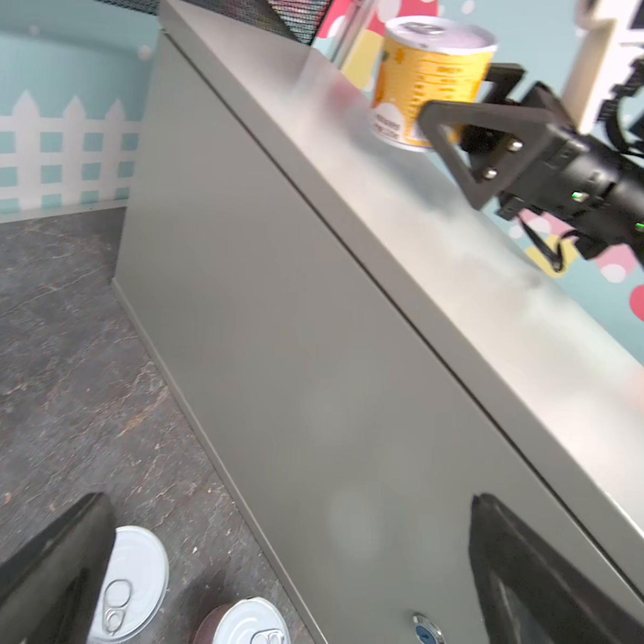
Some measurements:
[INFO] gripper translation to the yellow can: 97 mm right; 120 mm up; 206 mm forward
